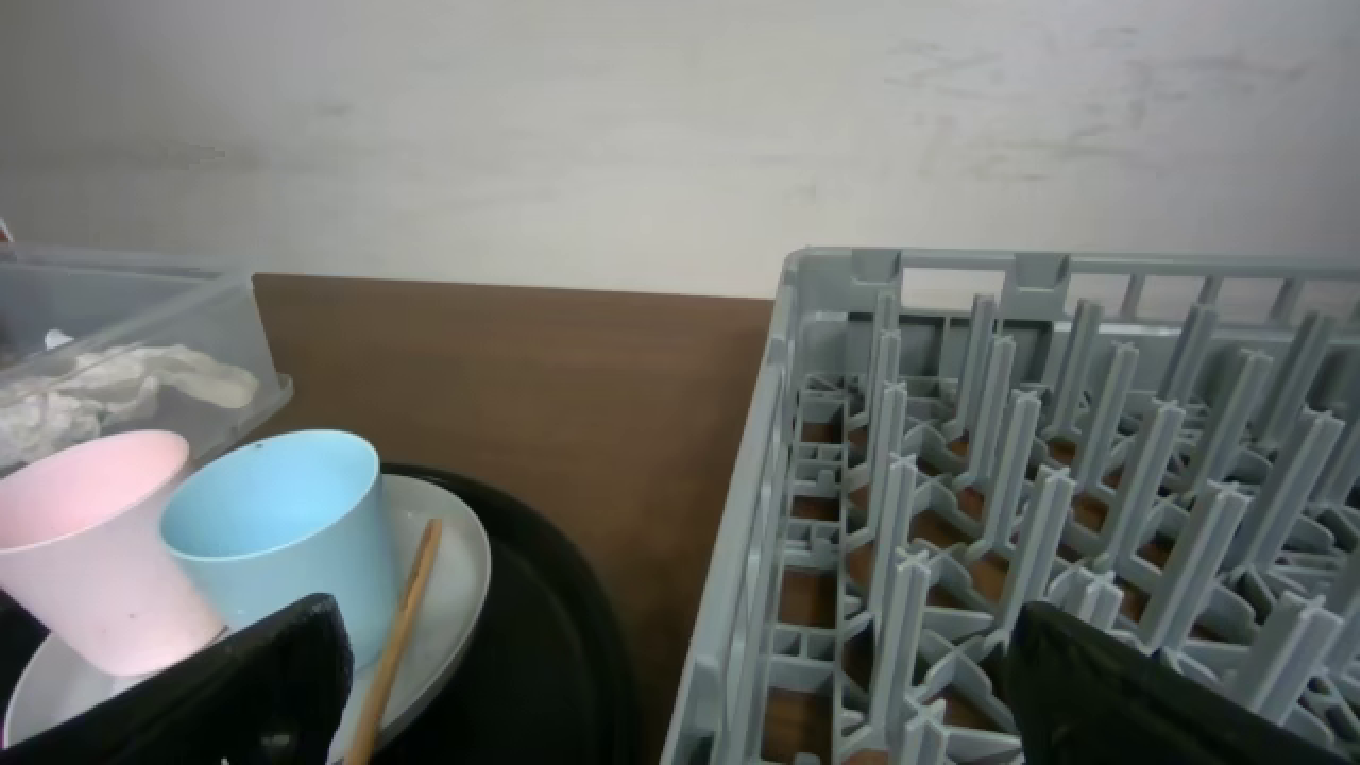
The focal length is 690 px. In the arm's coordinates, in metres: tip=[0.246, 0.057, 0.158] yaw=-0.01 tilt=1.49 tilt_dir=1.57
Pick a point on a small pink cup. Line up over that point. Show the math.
Small pink cup: at (92, 574)
Where the gripper would land: below the picture
Error right in the picture ≈ -0.217 m
Error up in the picture ≈ 0.114 m
Picture right, in the arm's axes = (cos(yaw), sin(yaw)) = (cos(-0.01), sin(-0.01)) = (1.000, -0.010)
Picture up, in the arm's axes = (-sin(yaw), cos(yaw)) = (0.010, 1.000)
Move = error right × picture right + error up × picture up = -0.217 × (1.000, -0.010) + 0.114 × (0.010, 1.000) = (-0.216, 0.116) m
New position = tip + move = (0.246, 0.057) + (-0.216, 0.116) = (0.030, 0.173) m
Distance to move = √((-0.216)² + 0.116²) = 0.245 m
Already lined up (within 0.02 m)? 0.245 ≥ 0.02, so no
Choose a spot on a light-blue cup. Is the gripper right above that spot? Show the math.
Light-blue cup: at (304, 481)
Where the gripper would land: below the picture
Error right in the picture ≈ -0.160 m
Error up in the picture ≈ 0.160 m
Picture right, in the arm's axes = (cos(yaw), sin(yaw)) = (cos(-0.01), sin(-0.01)) = (1.000, -0.010)
Picture up, in the arm's axes = (-sin(yaw), cos(yaw)) = (0.010, 1.000)
Move = error right × picture right + error up × picture up = -0.160 × (1.000, -0.010) + 0.160 × (0.010, 1.000) = (-0.158, 0.162) m
New position = tip + move = (0.246, 0.057) + (-0.158, 0.162) = (0.088, 0.219) m
Distance to move = √((-0.158)² + 0.162²) = 0.226 m
Lined up (within 0.02 m)? 0.226 ≥ 0.02, so no
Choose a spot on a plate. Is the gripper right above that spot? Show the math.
Plate: at (64, 687)
Where the gripper would land: below the picture
Error right in the picture ≈ -0.256 m
Error up in the picture ≈ 0.113 m
Picture right, in the arm's axes = (cos(yaw), sin(yaw)) = (cos(-0.01), sin(-0.01)) = (1.000, -0.010)
Picture up, in the arm's axes = (-sin(yaw), cos(yaw)) = (0.010, 1.000)
Move = error right × picture right + error up × picture up = -0.256 × (1.000, -0.010) + 0.113 × (0.010, 1.000) = (-0.255, 0.116) m
New position = tip + move = (0.246, 0.057) + (-0.255, 0.116) = (-0.009, 0.173) m
Distance to move = √((-0.255)² + 0.116²) = 0.280 m
Lined up (within 0.02 m)? 0.280 ≥ 0.02, so no
